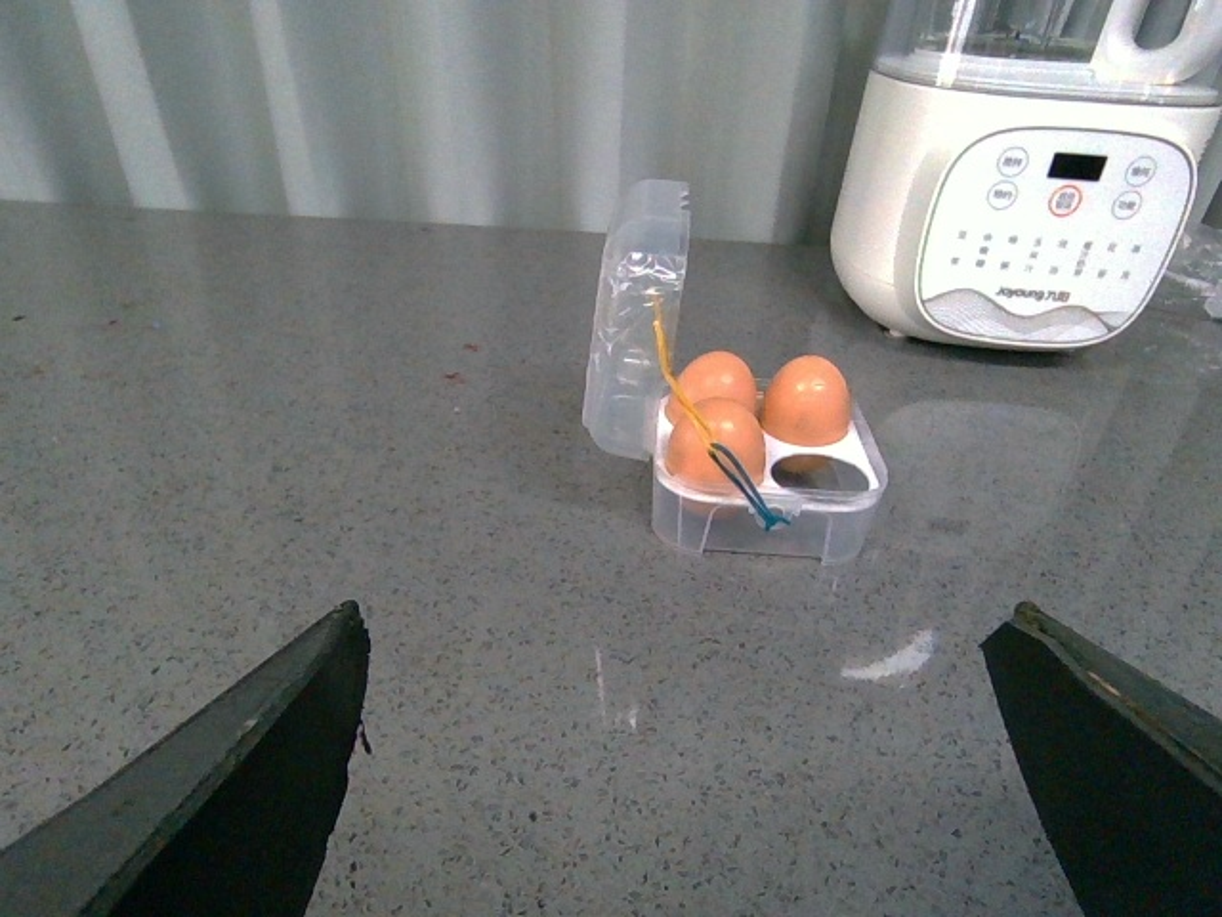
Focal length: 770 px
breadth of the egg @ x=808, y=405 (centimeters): 3.9
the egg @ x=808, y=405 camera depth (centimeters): 34.5
